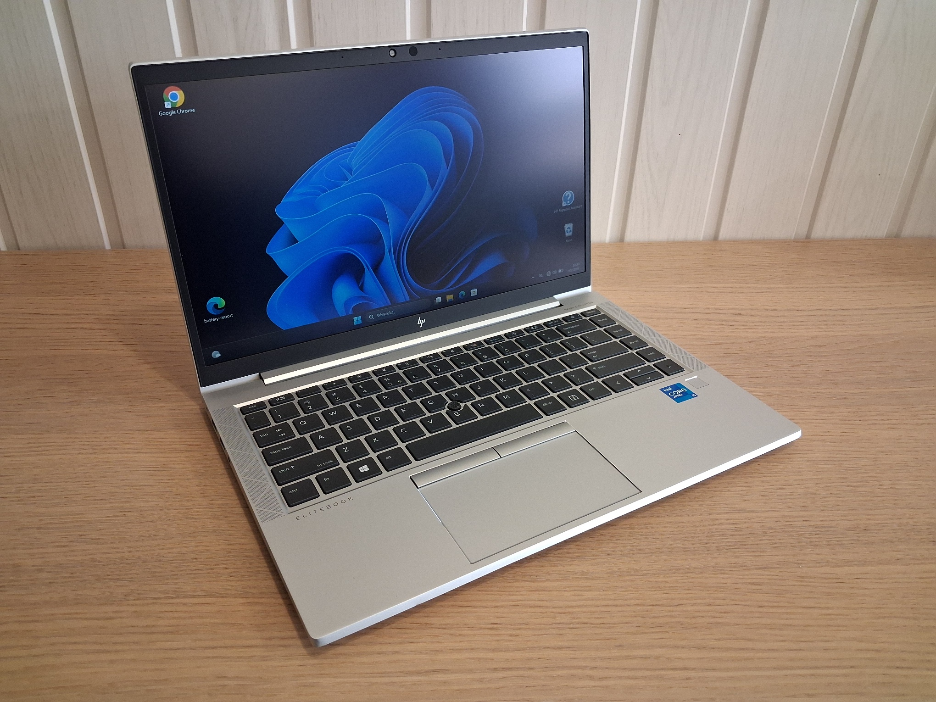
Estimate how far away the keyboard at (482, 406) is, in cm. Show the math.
Edges: (263, 457), (631, 331)
Physical span ≈ 26.3 cm
Apparent span = √((631 − 263)² + (457 − 331)²) = 389 px
Focal length ≈ 730 px
Depth = focal length × physical span / apparent span = 730 × 26.3 / 389 = 49.4 cm
